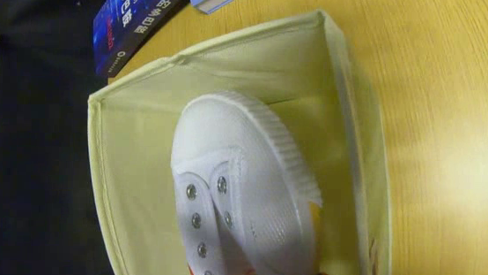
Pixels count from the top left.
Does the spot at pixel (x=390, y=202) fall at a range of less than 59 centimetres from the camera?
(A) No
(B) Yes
B
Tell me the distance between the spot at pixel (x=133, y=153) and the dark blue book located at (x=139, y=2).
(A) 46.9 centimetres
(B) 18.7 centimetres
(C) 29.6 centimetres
C
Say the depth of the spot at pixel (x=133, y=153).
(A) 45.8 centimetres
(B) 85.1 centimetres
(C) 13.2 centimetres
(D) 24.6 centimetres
D
